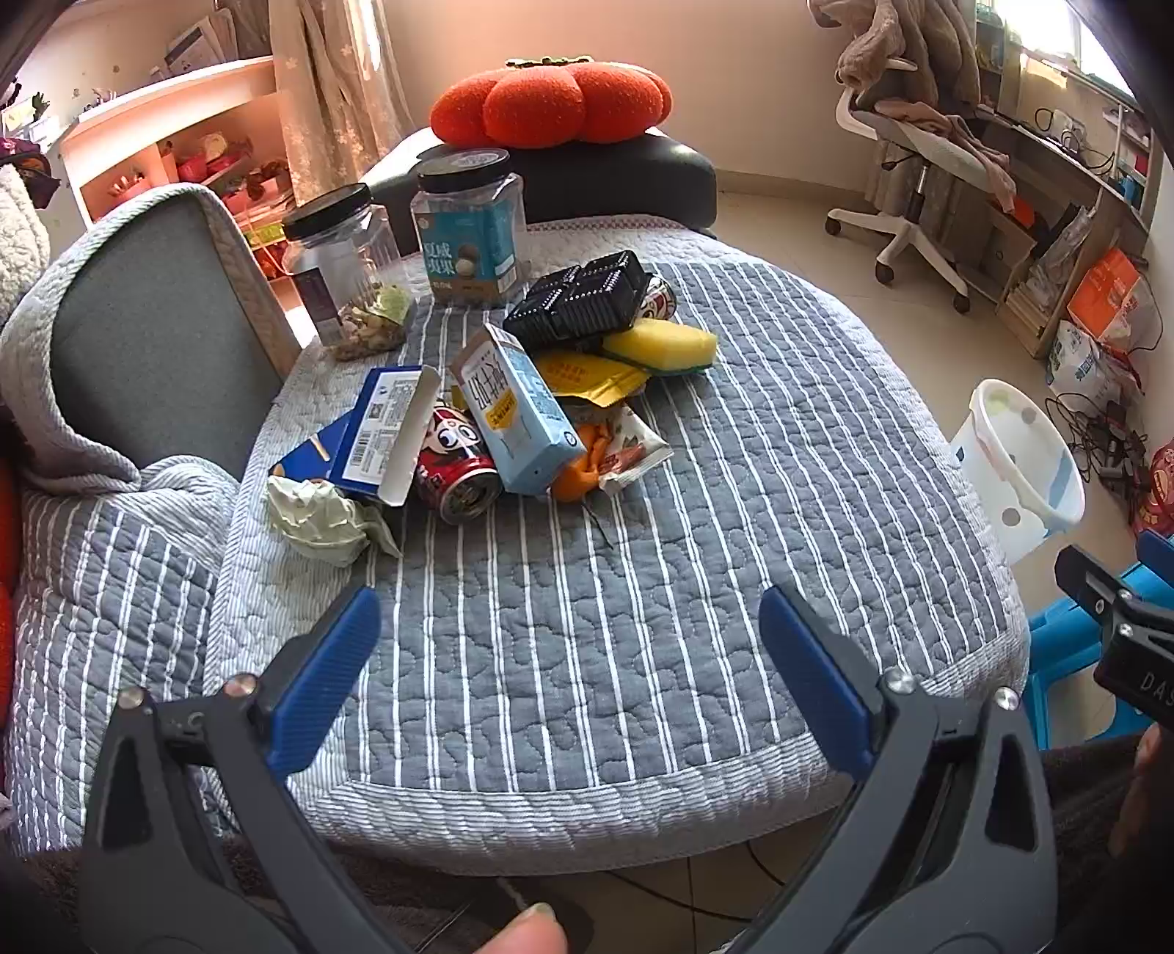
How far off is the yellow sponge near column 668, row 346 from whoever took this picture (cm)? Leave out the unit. 31.9
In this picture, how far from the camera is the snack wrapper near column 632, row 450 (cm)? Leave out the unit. 30.1
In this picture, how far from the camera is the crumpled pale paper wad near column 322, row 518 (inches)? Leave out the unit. 9.6
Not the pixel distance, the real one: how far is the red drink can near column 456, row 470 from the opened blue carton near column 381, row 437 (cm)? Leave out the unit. 5.6
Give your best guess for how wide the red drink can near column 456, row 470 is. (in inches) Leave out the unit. 2.1
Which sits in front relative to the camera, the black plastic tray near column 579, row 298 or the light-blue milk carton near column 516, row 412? light-blue milk carton
